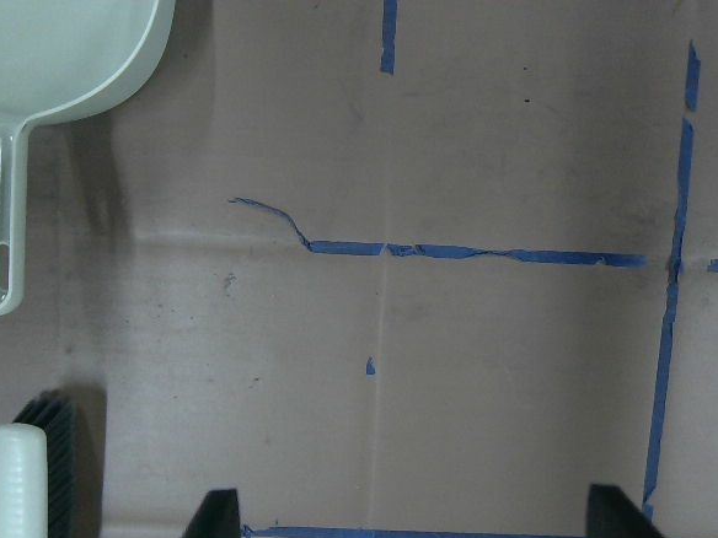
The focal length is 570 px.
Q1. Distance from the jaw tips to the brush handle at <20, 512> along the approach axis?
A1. Roughly 0.243 m ahead of the tips.

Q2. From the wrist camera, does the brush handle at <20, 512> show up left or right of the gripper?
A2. Going by the photo, left.

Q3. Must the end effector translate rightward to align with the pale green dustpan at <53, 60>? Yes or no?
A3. No.

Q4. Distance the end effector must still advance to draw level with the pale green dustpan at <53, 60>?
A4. Around 0.297 m forward.

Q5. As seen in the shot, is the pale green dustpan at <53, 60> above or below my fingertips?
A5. The pale green dustpan at <53, 60> appears above the fingertips in the shot.

